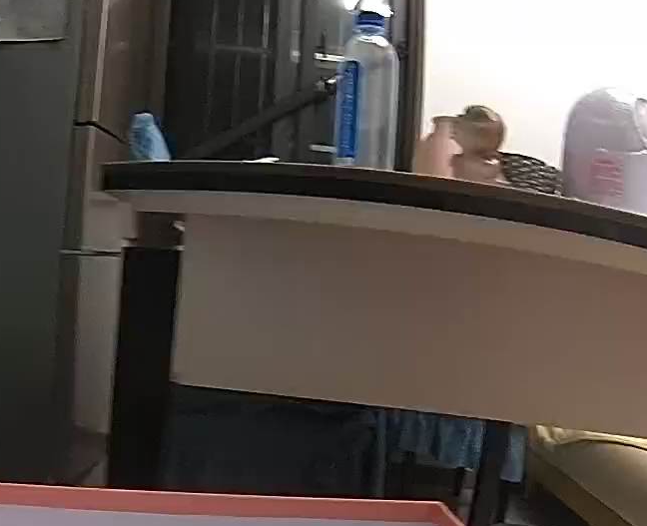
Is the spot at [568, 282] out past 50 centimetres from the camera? yes
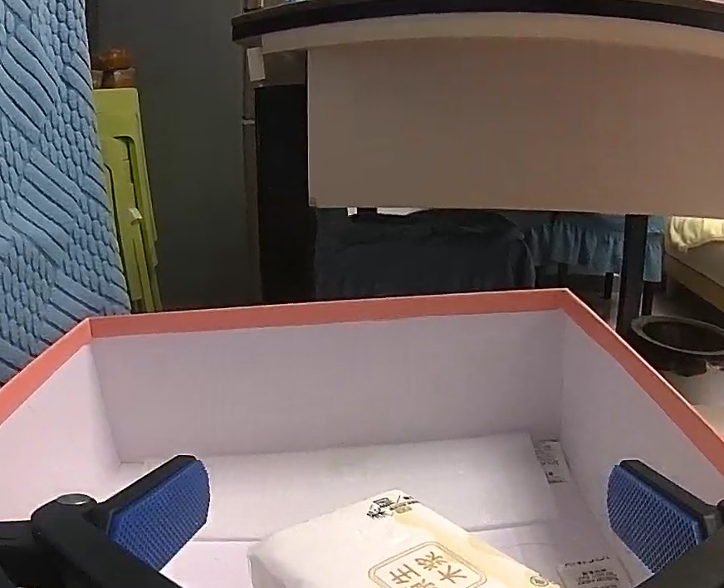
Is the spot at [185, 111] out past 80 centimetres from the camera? yes
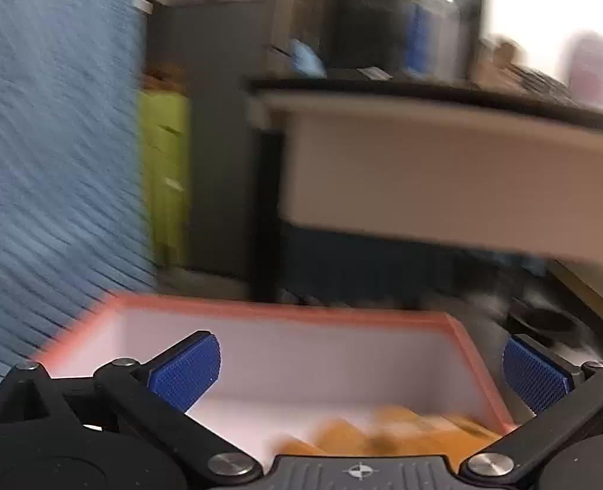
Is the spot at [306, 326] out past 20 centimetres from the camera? yes
